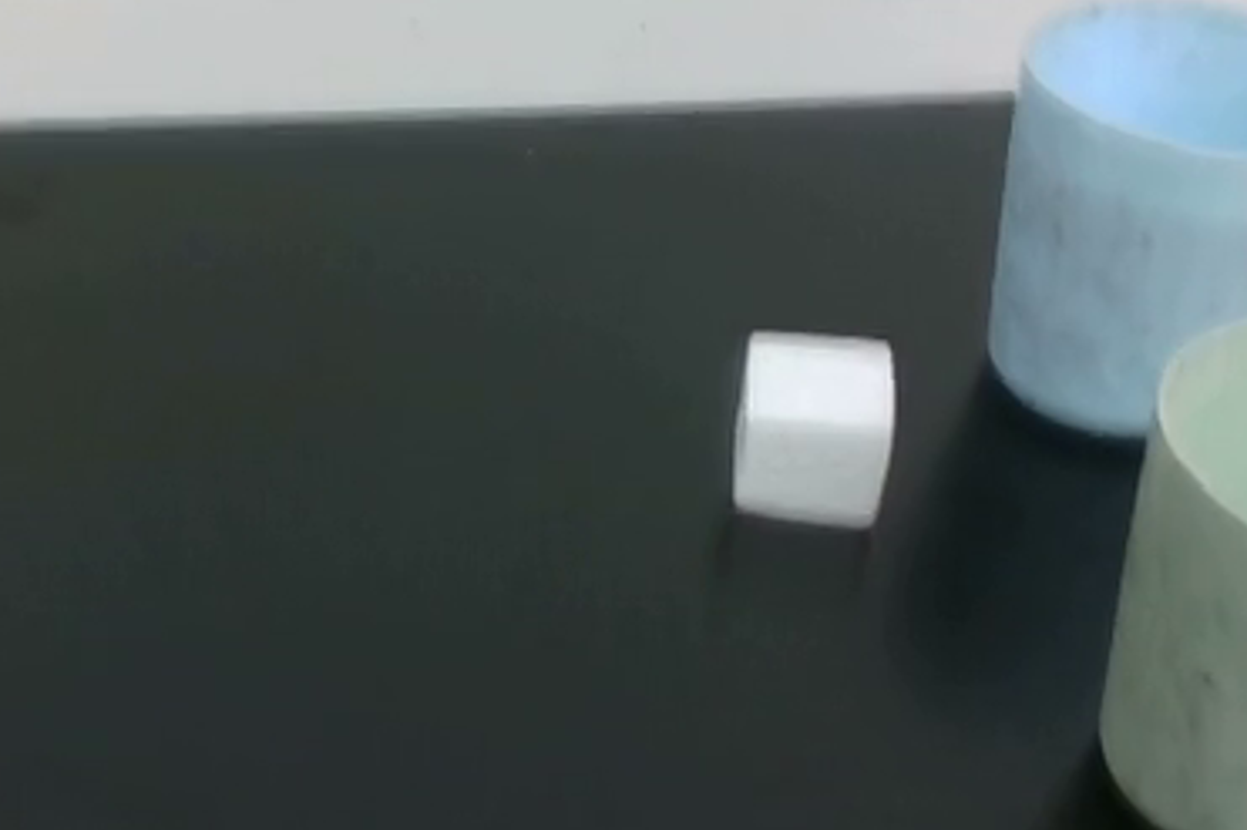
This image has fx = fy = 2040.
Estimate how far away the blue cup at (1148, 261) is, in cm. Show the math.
Real size ≈ 10.9 cm
Opposite edges: (1096, 438), (1225, 6)
Size in the image = √((1225 - 1096)² + (438 - 6)²) = 451 px
Distance from the camera = focal length × real size / size in the image = 2040 × 10.9 / 451 = 49.3 cm
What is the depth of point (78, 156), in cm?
61.3
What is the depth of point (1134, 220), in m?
0.470
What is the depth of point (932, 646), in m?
0.453
